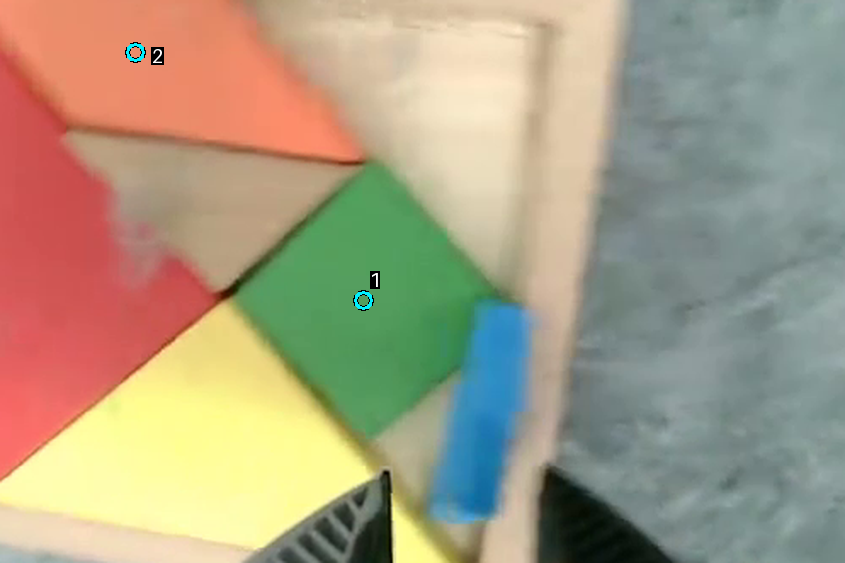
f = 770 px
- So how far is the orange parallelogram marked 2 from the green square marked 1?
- 5.5 centimetres
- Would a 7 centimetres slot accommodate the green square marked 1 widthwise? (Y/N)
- Y
